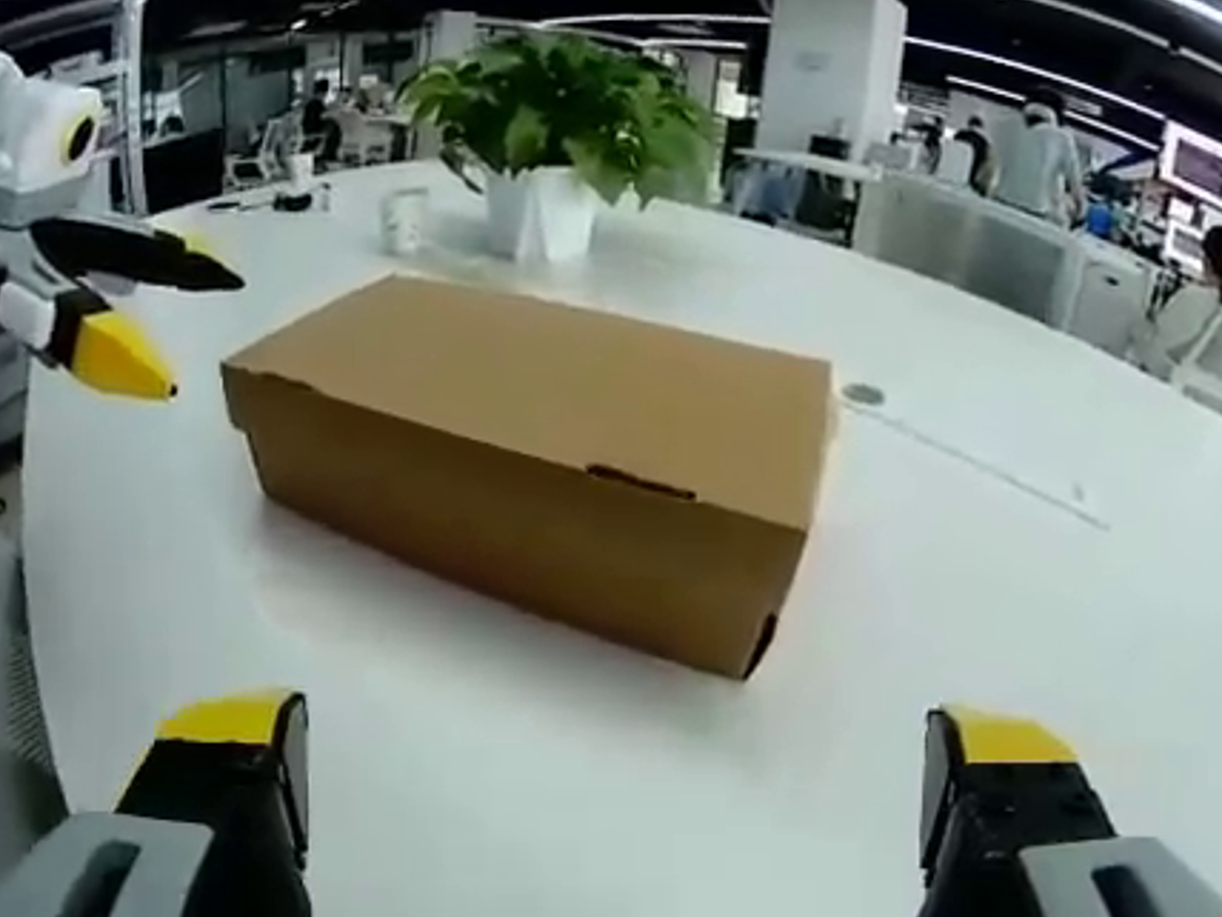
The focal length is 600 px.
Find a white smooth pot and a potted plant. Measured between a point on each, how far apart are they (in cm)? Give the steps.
White smooth pot: pixel (541, 212), depth ≈ 70.6 cm
Potted plant: pixel (572, 121), depth ≈ 63.5 cm
Gap in the image plane ≈ 10.0 cm
Depth gap = 70.6 - 63.5 = 7.1 cm
Straight-line distance = sqrt(gap in the image plane^2 + depth gap^2) = sqrt(10.0^2 + 7.1^2) = 12.3 cm
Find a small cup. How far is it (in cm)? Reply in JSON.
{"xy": [401, 212], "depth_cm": 73.8}
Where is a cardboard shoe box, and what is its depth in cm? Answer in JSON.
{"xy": [609, 475], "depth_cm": 21.2}
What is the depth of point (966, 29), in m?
4.43
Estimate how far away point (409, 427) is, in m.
0.24
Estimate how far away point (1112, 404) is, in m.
0.56
